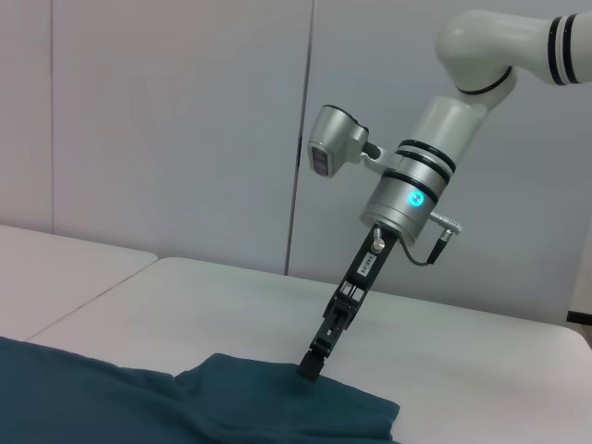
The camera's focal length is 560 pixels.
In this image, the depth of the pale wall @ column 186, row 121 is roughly 0.819 meters.
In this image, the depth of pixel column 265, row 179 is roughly 0.814 meters.
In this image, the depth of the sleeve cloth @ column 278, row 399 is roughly 0.495 meters.
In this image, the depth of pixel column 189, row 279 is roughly 0.775 meters.
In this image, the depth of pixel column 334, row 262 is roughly 0.819 meters.
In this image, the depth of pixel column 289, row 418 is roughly 0.467 meters.
